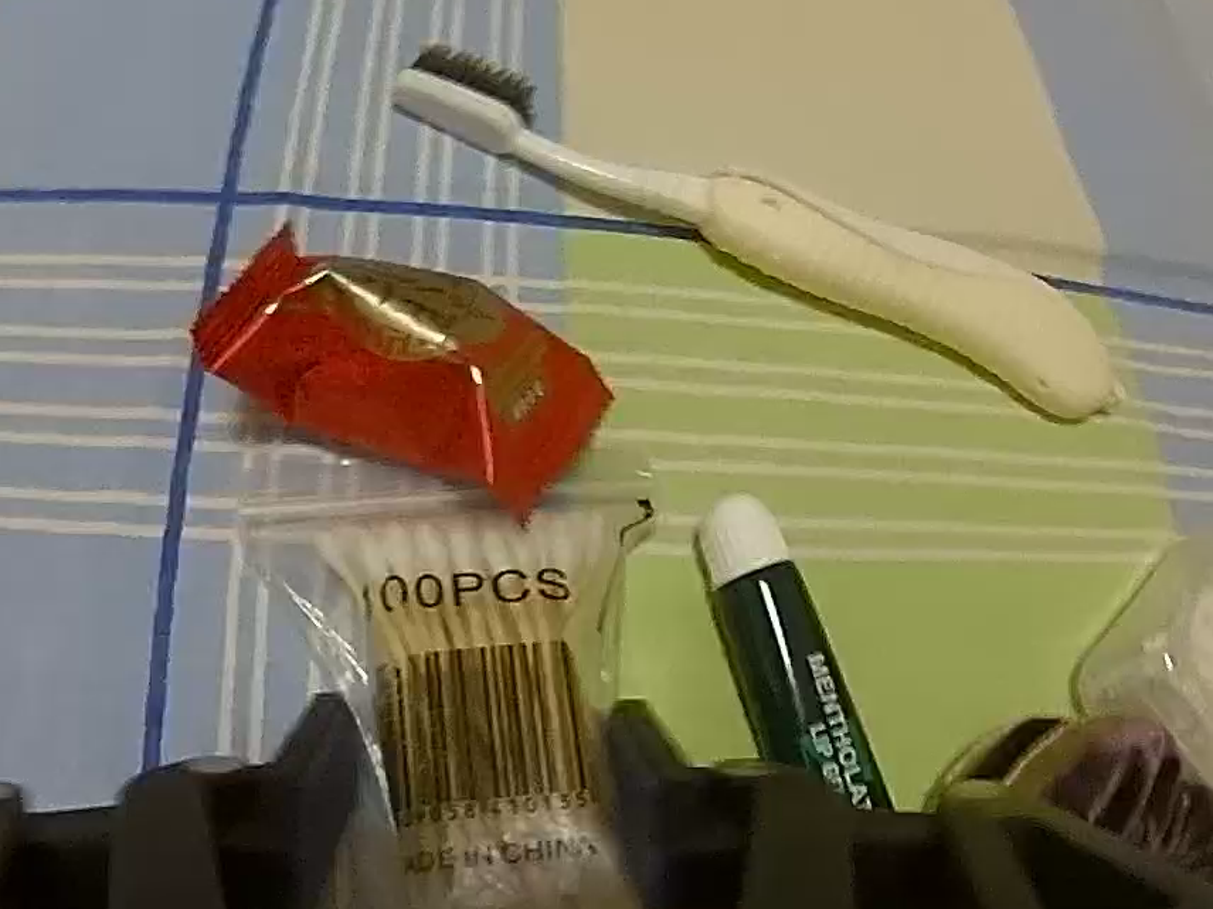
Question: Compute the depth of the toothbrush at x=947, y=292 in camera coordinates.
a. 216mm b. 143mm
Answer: a.

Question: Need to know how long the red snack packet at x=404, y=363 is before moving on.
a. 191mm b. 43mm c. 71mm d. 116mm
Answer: c.

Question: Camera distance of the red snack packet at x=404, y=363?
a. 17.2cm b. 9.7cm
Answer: a.

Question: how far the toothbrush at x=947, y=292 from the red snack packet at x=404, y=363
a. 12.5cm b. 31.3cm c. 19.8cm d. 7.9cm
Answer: a.

